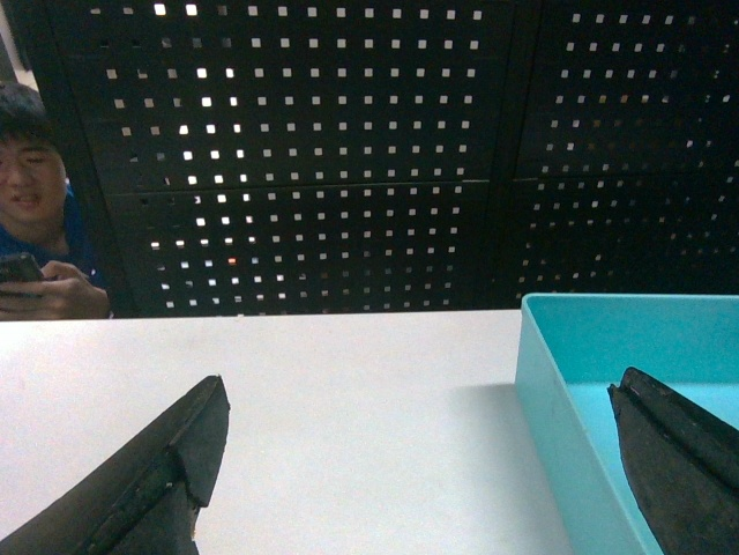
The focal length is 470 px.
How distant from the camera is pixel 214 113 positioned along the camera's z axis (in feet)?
2.146

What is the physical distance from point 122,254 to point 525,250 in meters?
0.681

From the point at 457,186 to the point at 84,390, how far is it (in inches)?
23.02

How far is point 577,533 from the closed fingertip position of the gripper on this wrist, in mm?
285

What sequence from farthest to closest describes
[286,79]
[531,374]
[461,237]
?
[461,237] > [286,79] > [531,374]

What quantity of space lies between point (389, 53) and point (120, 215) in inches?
18.21

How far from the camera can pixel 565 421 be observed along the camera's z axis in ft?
1.055

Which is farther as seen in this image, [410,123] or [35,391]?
[410,123]

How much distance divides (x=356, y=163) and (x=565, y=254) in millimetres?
430

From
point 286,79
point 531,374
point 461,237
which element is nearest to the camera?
point 531,374

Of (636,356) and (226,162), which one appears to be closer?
(636,356)

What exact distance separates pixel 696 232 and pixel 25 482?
1070 mm

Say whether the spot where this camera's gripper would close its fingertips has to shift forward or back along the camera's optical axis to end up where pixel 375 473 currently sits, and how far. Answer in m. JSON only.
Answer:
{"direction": "forward", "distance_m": 0.277}

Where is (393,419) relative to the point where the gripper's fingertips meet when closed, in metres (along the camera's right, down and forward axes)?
(0.004, 0.093, 0.327)

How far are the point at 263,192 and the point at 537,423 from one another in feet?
1.722

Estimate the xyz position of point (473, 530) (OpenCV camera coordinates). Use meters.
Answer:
(0.068, 0.171, 0.337)

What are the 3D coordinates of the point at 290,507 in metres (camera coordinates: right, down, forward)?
(-0.066, 0.161, 0.351)

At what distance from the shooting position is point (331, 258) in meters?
0.800

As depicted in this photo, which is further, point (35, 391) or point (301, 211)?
point (301, 211)

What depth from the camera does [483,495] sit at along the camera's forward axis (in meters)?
0.361

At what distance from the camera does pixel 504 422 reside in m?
0.422

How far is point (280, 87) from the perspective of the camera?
0.648 metres

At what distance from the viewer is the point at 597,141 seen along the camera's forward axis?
76.5cm

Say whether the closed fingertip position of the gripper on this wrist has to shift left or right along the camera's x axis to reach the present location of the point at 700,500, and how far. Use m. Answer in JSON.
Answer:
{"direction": "right", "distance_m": 0.044}

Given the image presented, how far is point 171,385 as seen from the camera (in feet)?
1.504

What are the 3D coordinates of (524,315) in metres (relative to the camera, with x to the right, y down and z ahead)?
(0.123, 0.020, 0.395)

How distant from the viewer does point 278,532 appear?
335 mm
